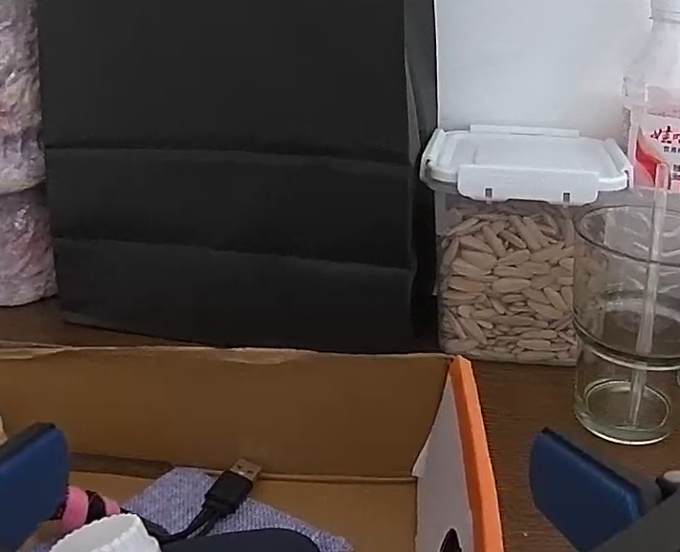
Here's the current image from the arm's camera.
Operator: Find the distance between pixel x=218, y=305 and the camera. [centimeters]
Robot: 45.8
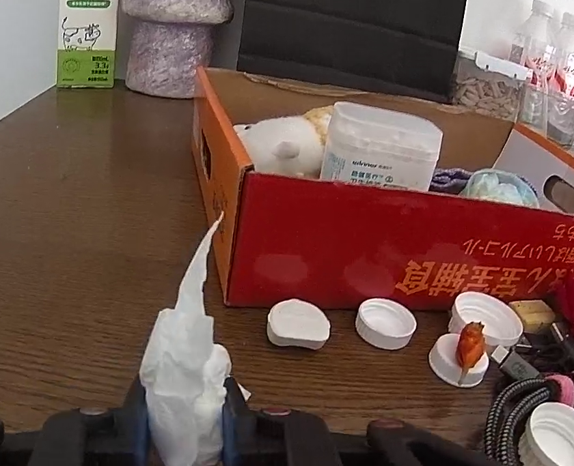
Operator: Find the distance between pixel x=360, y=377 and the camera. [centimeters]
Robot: 22.0
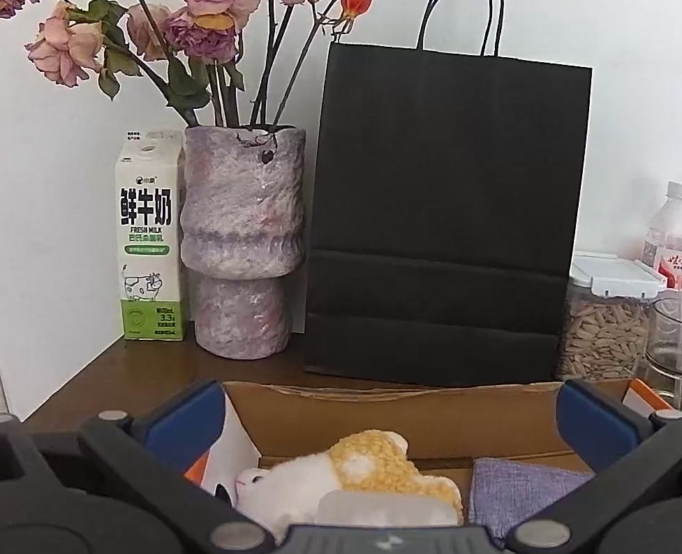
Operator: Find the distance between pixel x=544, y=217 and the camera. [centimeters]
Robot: 46.0
